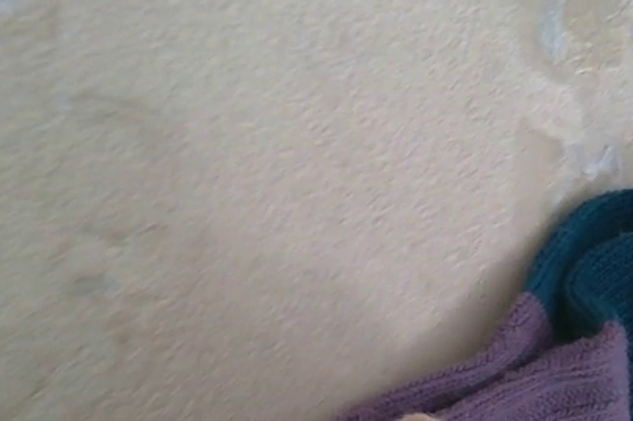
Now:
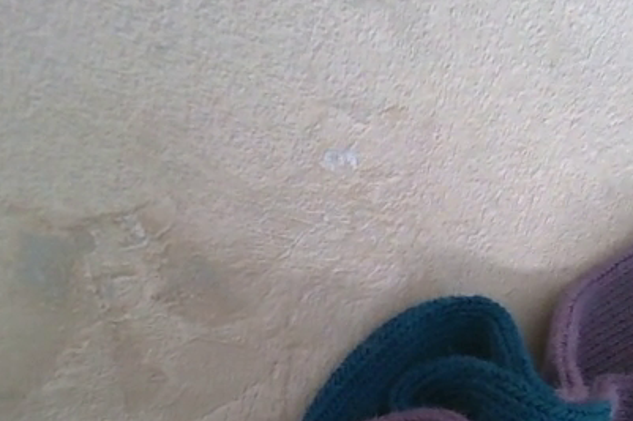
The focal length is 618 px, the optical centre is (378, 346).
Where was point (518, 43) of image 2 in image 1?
[300, 145]
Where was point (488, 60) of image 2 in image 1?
[265, 166]
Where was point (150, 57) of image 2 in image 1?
out of view
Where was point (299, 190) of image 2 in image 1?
[47, 323]
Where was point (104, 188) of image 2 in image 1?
out of view
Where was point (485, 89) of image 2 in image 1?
[265, 196]
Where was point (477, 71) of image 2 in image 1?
[253, 179]
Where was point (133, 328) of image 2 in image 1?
out of view
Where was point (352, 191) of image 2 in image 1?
[114, 318]
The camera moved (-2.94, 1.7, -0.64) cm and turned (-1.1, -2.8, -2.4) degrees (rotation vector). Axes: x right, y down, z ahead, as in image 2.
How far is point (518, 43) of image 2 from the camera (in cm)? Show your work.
Match in image 1: (300, 145)
Lens distortion: small
Without the rotation = (300, 145) rotated by (1.1, 2.8, 2.4) degrees = (339, 130)
Disparity in x = 339 - 518 = -179 px
Pixels from centre = 339 - 378 = -39 px
Depth = (focal length * move right - pixels from centre * move ahead) / disparity = (618 * (-2.94) - (-39) * (-0.64)) / (-179) = (-1816.92 - 24.96) / (-179) = -1841.88 / (-179) = 10.3 cm
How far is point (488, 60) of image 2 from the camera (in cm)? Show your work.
Match in image 1: (265, 166)
Lens distortion: small
Without the rotation = (265, 166) rotated by (1.1, 2.8, 2.4) degrees = (303, 150)
Disparity in x = 303 - 488 = -185 px
Pixels from centre = 303 - 378 = -75 px
Depth = (focal length * move right - pixels from centre * move ahead) / disparity = (618 * (-2.94) - (-75) * (-0.64)) / (-185) = (-1816.92 - 48) / (-185) = -1864.92 / (-185) = 10.1 cm
